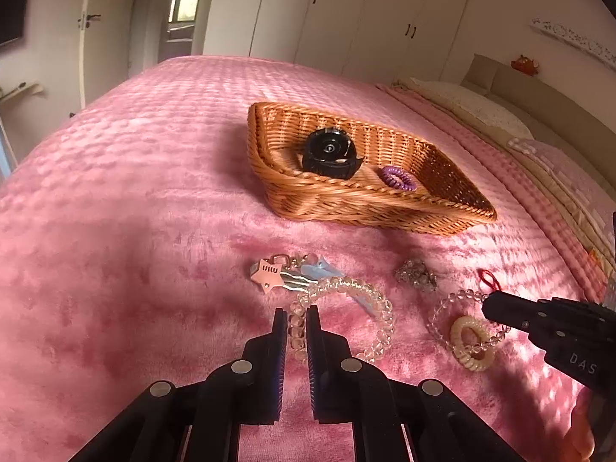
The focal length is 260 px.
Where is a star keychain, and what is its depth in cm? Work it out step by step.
Position in the image: (270, 274)
Edges: (264, 259), (268, 292)
Apparent size = √((268 - 264)² + (292 - 259)²) = 33 px
Physical size ≈ 2.3 cm
Depth = focal length · physical size / apparent size = 260 · 2.3 / 33 = 18.1 cm
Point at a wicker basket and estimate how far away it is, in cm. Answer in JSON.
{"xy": [460, 208], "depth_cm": 21.9}
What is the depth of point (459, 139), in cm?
78.0
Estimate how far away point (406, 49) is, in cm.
162.8
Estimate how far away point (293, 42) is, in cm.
153.9
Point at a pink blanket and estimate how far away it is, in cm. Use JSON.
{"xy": [128, 225], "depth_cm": 18.5}
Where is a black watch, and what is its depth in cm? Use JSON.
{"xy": [331, 153], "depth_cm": 29.5}
